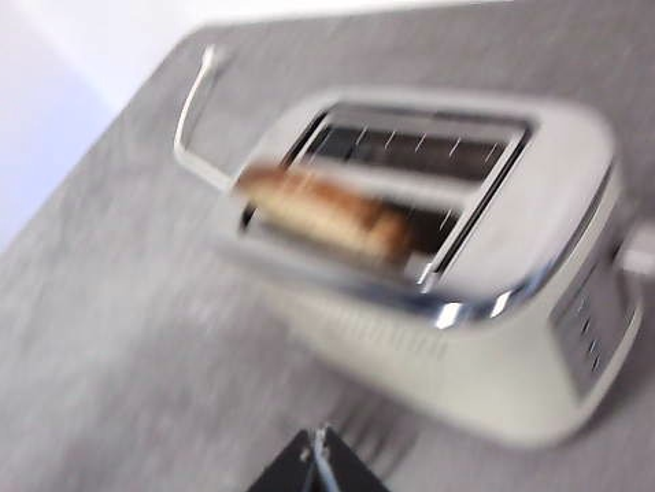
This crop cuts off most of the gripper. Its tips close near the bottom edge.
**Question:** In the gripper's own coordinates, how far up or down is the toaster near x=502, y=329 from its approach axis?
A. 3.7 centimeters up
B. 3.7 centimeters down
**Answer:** B

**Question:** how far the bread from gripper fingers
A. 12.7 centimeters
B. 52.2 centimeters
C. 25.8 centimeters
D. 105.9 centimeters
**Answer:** C

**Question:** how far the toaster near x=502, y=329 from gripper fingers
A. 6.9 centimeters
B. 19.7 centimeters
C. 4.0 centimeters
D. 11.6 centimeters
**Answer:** B

